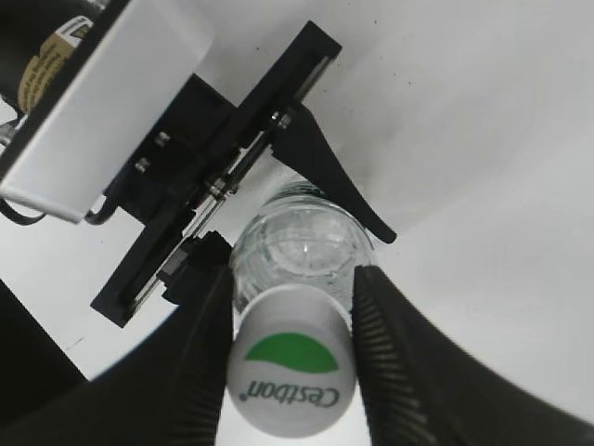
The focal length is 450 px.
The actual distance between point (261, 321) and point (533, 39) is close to 25 cm.
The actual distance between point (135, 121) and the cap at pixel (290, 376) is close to 8 cm.
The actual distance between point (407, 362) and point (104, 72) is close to 11 cm.
